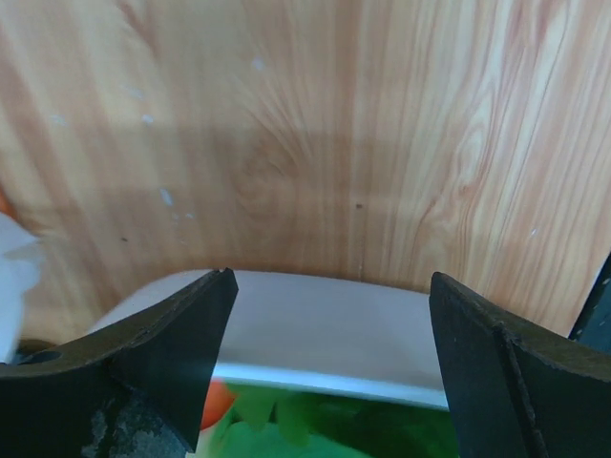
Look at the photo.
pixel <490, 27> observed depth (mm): 141
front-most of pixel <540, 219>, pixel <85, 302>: pixel <540, 219>
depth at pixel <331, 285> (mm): 200
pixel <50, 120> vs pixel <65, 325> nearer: pixel <50, 120>
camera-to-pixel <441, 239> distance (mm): 194
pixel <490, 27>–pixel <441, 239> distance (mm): 93
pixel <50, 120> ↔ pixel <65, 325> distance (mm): 143
